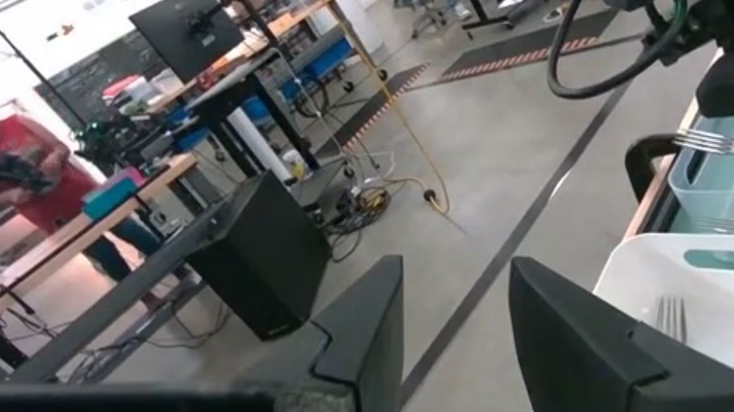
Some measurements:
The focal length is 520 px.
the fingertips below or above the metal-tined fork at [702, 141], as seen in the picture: below
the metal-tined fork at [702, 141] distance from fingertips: 393mm
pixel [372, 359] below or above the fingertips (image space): below
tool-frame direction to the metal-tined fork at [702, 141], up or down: down
